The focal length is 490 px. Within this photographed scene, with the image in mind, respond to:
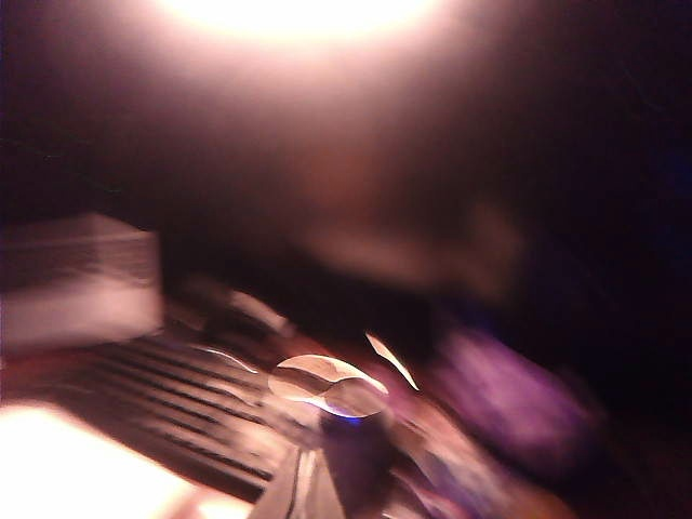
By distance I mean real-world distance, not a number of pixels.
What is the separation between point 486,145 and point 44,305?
71.8cm

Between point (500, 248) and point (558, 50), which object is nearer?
point (558, 50)

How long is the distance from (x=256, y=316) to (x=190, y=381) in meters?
0.168

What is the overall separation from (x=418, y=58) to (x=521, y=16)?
122mm

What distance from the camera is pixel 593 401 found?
2.045 feet

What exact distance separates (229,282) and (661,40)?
2.167 ft

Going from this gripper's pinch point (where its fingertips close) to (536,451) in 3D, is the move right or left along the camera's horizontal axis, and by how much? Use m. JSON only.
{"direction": "right", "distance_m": 0.211}

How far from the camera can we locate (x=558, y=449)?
0.554m

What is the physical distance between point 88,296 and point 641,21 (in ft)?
2.808

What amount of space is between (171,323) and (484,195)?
0.521 meters

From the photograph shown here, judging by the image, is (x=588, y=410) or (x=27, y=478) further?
(x=588, y=410)

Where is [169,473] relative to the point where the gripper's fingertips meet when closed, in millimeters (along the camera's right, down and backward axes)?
(-187, 186, -426)

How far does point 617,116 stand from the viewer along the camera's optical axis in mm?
579

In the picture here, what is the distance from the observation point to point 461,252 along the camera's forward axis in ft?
2.260

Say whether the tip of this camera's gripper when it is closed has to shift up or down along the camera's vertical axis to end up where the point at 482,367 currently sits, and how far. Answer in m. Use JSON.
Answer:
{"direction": "down", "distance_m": 0.084}

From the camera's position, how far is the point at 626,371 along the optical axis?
2.201 feet

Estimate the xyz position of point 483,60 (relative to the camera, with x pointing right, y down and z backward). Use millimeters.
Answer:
(152, -238, -584)

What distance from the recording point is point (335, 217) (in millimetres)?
712

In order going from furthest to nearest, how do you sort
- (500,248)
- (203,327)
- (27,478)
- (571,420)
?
(203,327) → (500,248) → (571,420) → (27,478)

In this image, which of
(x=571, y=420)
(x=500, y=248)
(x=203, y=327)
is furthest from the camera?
(x=203, y=327)

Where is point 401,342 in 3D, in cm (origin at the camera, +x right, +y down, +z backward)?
(6.9, 12.1, -72.7)

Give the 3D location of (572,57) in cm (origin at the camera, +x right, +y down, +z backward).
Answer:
(24.8, -23.1, -56.2)

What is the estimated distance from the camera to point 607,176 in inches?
24.10

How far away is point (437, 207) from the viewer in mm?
670

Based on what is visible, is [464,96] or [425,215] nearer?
[464,96]

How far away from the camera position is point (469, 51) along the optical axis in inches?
22.98

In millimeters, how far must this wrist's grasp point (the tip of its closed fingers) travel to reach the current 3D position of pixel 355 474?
468
